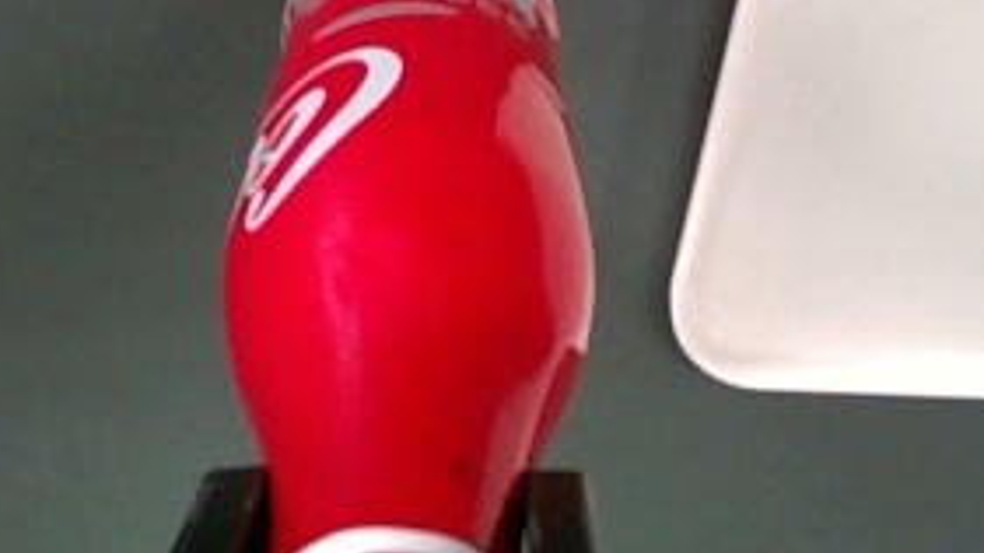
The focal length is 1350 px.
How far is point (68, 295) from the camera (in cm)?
37.9
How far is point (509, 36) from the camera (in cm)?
19.1
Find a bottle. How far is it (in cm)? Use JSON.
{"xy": [397, 292], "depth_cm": 14.8}
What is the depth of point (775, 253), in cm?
40.1
